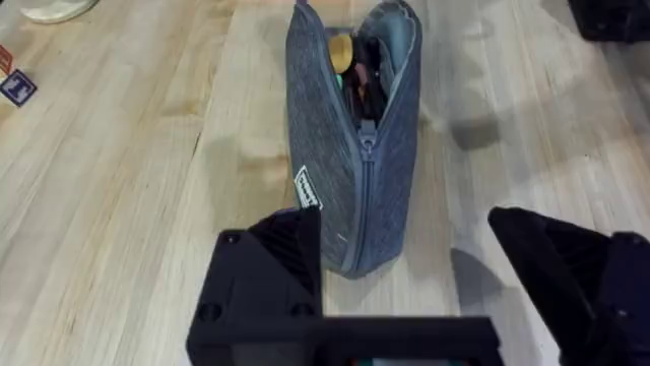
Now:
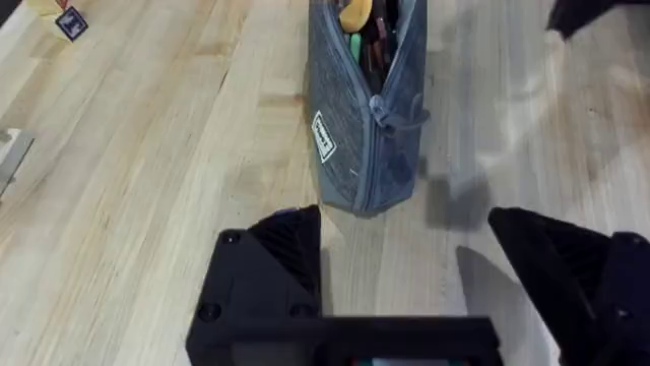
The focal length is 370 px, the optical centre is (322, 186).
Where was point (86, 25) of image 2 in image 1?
[35, 88]
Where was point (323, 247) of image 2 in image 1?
hidden
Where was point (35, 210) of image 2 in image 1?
out of view
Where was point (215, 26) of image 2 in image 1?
[183, 82]
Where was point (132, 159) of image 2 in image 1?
[98, 243]
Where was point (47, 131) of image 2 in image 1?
out of view
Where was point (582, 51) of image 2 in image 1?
[567, 92]
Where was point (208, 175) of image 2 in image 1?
[189, 257]
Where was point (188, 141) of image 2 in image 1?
[162, 218]
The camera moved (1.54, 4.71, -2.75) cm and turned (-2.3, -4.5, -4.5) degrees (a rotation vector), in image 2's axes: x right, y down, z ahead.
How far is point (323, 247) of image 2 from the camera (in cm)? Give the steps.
In image 1: hidden, so can't triangulate
Estimated depth ≈ 29.2 cm
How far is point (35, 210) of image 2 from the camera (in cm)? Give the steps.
In image 1: out of view, so can't triangulate
Estimated depth ≈ 33.4 cm
